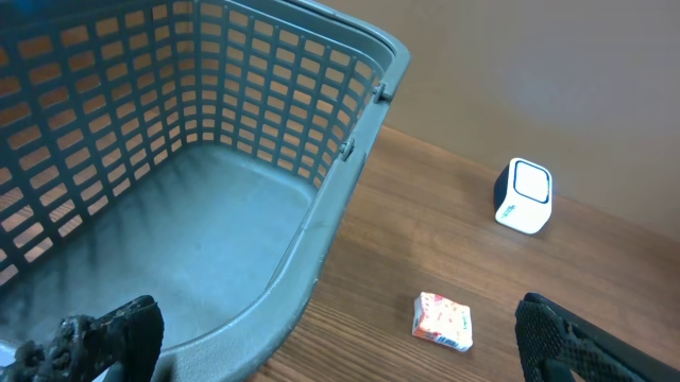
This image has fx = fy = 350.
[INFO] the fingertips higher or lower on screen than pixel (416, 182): Lower.
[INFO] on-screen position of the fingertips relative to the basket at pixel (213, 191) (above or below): Below.
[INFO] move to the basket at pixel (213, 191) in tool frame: Left: 185 millimetres; down: 147 millimetres; forward: 377 millimetres.
